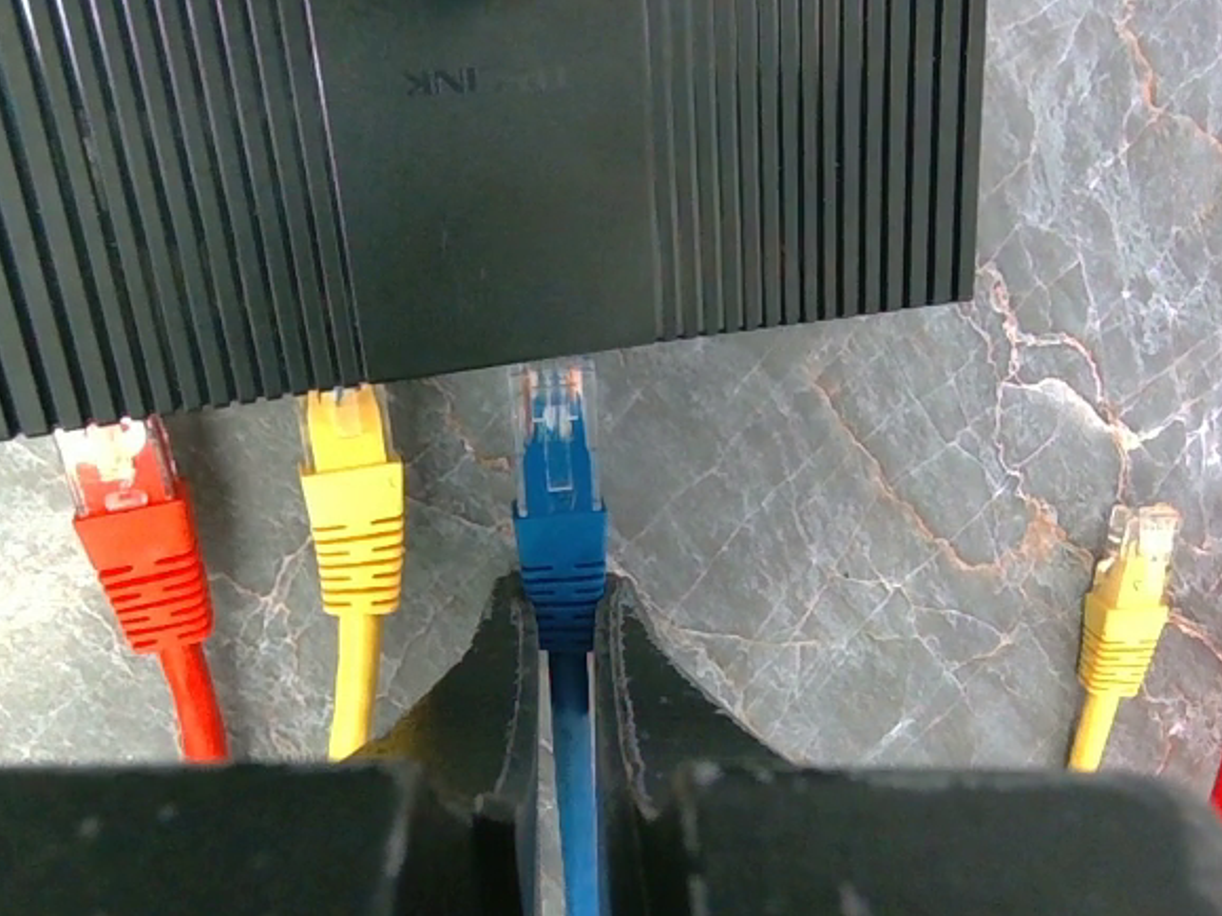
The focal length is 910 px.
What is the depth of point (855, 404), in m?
0.166
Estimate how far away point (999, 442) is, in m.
0.179
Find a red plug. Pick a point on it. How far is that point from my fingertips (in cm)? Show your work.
Where the fingertips would meet: at (575, 594), depth ~ 14.9 cm
Red plug: at (136, 526), depth ~ 11.8 cm
Ahead = object depth - fingertip depth = 11.8 - 14.9 = -3.1 cm
Right of the fingertips ~ -5.7 cm
Down from the fingertips ~ -1.2 cm
Distance = sqrt(ahead**2 + right**2 + down**2) = sqrt((-3.1)**2 + (-5.7)**2 + (-1.2)**2) = 6.6 cm
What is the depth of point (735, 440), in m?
0.160
